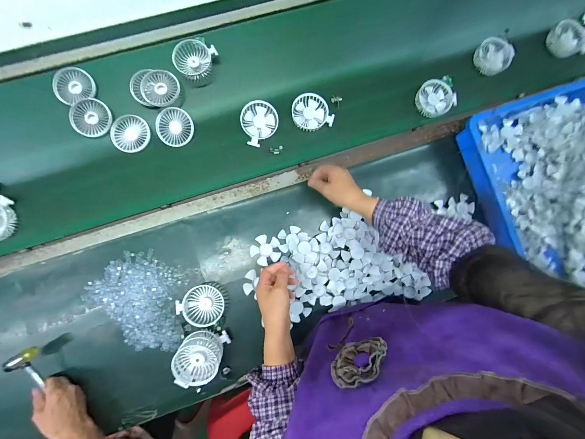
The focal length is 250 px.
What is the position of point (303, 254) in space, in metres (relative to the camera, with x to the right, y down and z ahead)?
(0.027, 0.082, 0.589)

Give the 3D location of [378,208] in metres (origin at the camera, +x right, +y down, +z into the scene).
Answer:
(0.155, -0.019, 0.457)

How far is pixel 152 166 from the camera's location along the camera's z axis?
0.632 metres

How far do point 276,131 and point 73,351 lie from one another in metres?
0.709

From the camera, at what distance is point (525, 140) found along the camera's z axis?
26.67 inches

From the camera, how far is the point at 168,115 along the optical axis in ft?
2.012

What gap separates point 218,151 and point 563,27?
103.8 cm

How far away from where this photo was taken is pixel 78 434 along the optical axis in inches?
20.11

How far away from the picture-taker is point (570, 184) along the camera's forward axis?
2.186ft

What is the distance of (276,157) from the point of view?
0.637 meters

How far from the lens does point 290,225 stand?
0.622 metres

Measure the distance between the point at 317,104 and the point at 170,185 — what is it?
1.394 ft

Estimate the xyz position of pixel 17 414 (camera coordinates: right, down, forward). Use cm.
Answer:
(-67.1, 47.5, 62.0)

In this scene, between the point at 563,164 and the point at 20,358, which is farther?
the point at 563,164

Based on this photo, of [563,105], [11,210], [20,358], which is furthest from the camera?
[563,105]

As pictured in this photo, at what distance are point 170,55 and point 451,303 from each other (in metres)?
0.783

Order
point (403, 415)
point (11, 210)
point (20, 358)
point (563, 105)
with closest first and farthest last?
point (403, 415)
point (20, 358)
point (11, 210)
point (563, 105)

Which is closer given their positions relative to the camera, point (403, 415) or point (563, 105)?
point (403, 415)

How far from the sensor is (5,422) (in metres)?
0.600

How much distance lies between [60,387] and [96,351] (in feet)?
0.301

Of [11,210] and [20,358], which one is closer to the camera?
[20,358]

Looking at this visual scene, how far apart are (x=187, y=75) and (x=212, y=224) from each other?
385mm

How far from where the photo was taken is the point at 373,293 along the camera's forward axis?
0.621 metres
